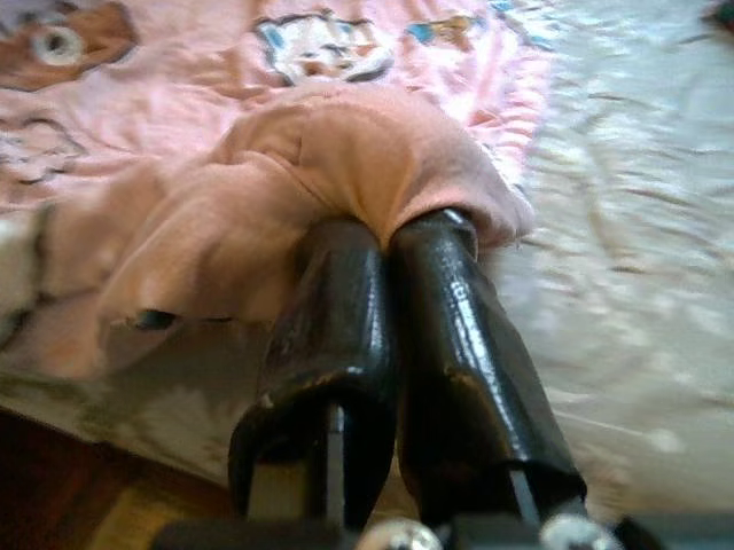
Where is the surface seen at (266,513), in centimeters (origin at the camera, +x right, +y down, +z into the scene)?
(-1.4, 3.5, 6.7)

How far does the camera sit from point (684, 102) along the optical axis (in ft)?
2.30

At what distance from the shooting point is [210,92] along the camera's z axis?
0.55 metres

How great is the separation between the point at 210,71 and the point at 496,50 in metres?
0.41

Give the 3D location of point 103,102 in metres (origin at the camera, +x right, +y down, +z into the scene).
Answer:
(-0.290, -0.189, 0.512)

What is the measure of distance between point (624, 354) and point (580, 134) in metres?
0.33

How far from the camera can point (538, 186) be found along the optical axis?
0.55 m

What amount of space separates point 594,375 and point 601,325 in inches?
2.19

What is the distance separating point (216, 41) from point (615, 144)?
54.9 cm

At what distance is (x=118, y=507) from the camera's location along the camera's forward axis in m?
0.77

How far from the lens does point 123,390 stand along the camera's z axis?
1.351 feet

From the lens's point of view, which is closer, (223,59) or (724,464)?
(724,464)

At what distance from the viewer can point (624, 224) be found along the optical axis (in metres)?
0.53

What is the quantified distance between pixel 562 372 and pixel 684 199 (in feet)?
1.08

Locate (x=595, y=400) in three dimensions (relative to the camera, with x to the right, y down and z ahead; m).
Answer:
(0.197, 0.110, 0.389)

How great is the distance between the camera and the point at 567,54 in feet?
2.44

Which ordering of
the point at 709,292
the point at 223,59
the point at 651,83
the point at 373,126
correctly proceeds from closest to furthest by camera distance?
1. the point at 373,126
2. the point at 709,292
3. the point at 223,59
4. the point at 651,83

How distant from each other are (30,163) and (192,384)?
27.1 cm

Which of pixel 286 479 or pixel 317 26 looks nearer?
pixel 286 479

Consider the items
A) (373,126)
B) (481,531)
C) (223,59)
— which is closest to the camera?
(481,531)

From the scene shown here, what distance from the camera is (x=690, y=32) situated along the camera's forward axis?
0.84 metres

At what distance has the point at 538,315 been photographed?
43.3cm
